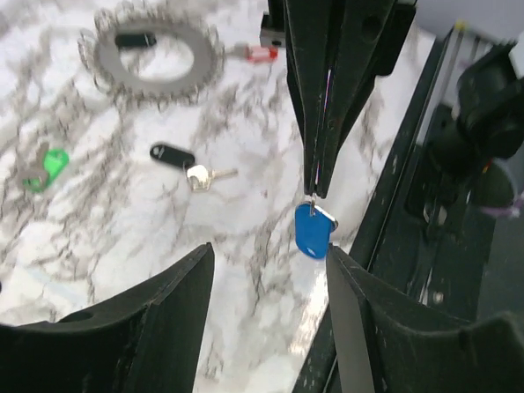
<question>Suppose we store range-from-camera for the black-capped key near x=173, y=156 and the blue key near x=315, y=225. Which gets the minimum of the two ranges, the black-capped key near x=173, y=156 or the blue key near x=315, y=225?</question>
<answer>The blue key.</answer>
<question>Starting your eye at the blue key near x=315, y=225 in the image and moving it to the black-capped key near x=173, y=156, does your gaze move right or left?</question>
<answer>Left.</answer>
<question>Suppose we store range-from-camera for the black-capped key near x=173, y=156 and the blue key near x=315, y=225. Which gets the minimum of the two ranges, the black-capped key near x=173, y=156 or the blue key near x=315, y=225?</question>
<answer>The blue key.</answer>
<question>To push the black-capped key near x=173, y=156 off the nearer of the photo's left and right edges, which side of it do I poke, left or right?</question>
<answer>Right.</answer>
